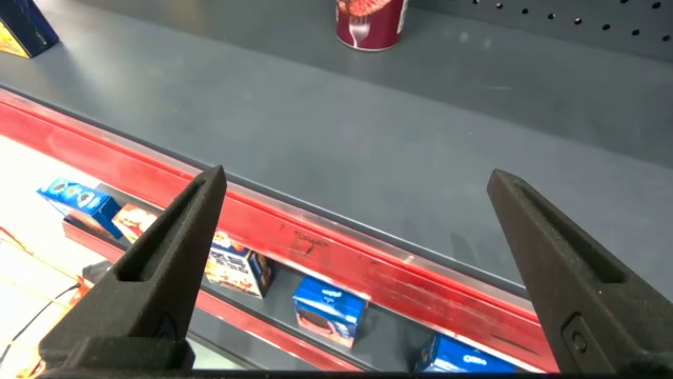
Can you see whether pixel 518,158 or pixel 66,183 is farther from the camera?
pixel 66,183

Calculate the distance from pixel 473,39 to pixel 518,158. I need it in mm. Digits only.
178

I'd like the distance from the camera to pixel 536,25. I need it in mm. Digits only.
388

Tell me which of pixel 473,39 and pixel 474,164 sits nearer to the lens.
pixel 474,164

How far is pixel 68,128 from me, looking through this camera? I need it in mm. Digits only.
304

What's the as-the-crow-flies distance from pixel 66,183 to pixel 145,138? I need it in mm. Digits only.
500

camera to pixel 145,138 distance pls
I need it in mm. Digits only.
283

